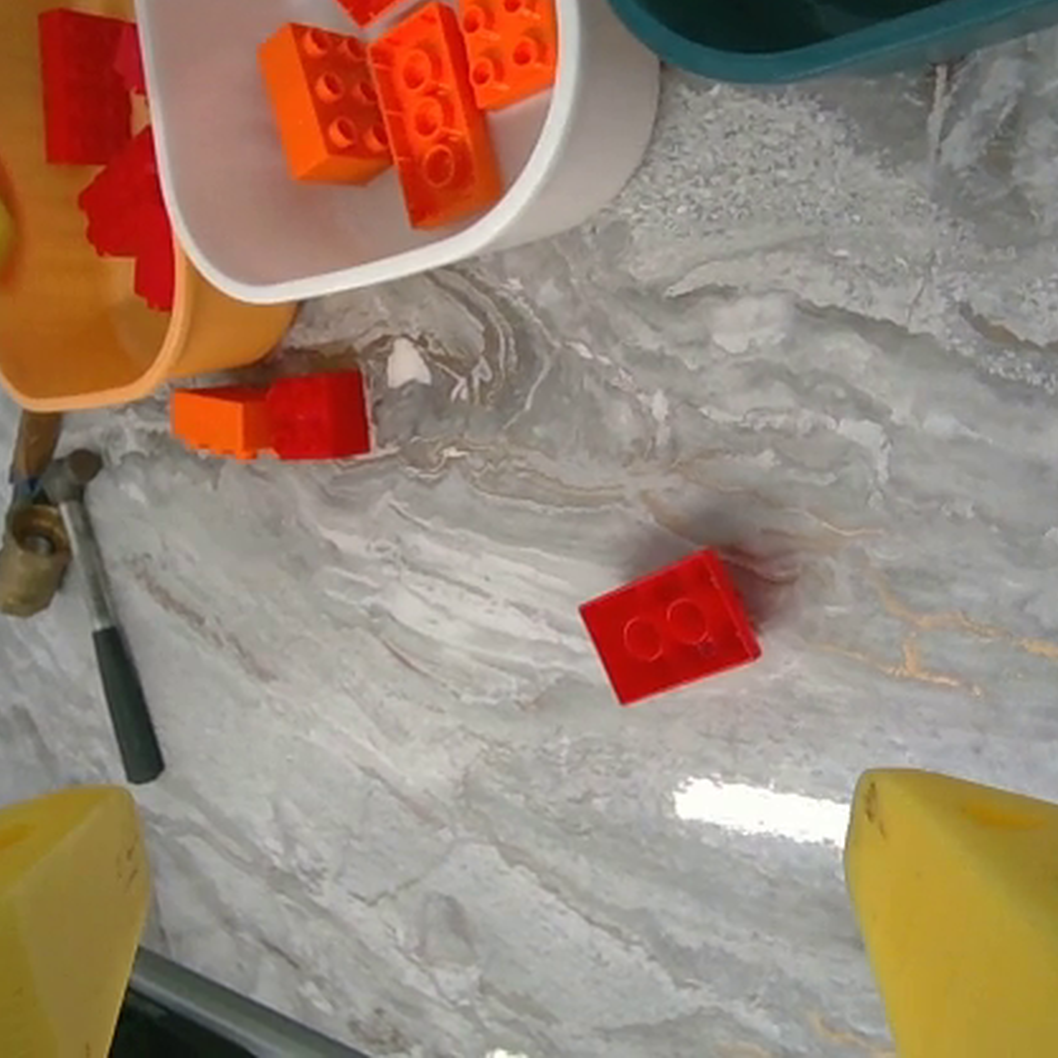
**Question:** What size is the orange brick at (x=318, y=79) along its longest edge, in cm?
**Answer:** 5.1 centimeters

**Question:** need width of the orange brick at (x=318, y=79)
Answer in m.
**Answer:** 0.035 meters

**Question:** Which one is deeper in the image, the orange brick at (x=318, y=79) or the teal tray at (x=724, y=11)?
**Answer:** the orange brick

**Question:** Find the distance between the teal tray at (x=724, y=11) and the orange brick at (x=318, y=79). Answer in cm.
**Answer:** 14.1 centimeters

